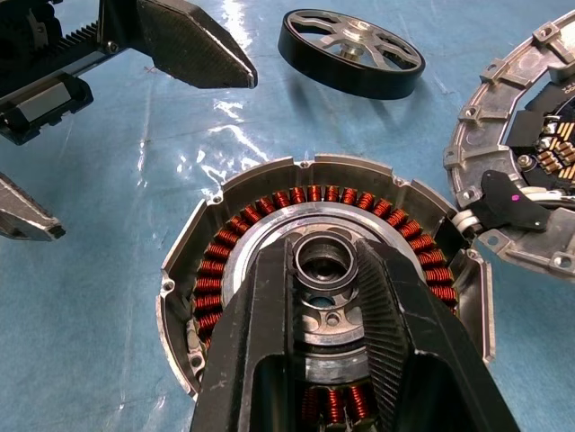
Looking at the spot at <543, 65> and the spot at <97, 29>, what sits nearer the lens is the spot at <543, 65>.
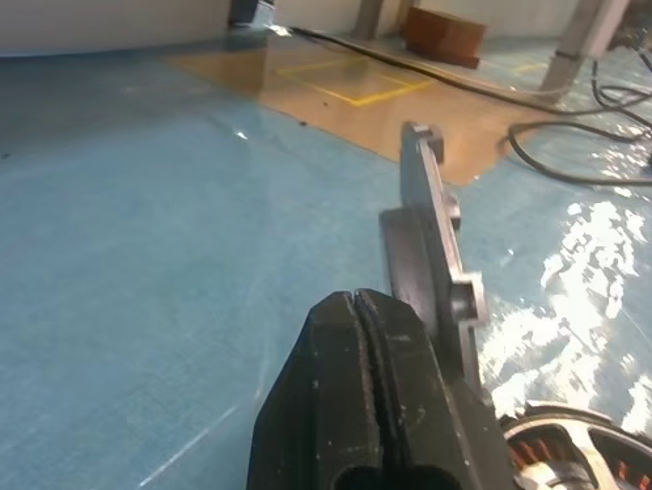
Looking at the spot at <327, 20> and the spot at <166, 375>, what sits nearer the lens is the spot at <166, 375>.
